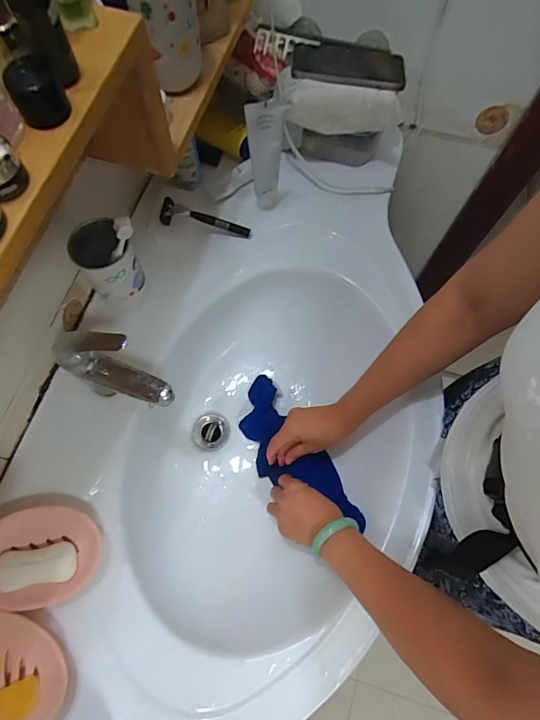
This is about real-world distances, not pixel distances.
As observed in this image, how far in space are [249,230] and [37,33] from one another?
1.308ft

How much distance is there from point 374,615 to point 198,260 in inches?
21.74

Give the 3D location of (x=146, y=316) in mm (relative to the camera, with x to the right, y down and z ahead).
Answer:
(-199, -65, 648)

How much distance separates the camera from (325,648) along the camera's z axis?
1.547 ft

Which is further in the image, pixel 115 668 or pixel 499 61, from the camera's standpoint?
pixel 499 61

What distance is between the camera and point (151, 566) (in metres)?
0.536

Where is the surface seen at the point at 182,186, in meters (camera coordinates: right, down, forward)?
(-0.150, -0.285, 0.704)

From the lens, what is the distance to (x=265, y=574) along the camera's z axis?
0.559 metres

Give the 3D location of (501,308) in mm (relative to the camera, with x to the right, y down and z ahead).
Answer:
(217, -46, 399)

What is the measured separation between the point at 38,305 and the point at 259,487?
423 millimetres

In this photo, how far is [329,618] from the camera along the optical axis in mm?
494

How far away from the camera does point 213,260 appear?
2.232ft

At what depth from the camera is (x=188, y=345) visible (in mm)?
666

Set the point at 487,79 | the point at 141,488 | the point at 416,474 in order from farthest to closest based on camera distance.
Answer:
the point at 487,79 → the point at 141,488 → the point at 416,474

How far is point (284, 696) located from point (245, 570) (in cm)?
16.0

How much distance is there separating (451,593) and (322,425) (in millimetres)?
293

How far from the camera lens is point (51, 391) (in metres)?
0.563

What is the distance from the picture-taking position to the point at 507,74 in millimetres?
683

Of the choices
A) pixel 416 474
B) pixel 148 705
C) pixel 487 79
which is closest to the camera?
pixel 148 705

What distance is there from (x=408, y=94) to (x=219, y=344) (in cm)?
52.5

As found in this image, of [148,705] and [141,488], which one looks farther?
[141,488]

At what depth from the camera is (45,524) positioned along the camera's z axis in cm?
46.6

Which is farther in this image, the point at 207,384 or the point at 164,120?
the point at 207,384
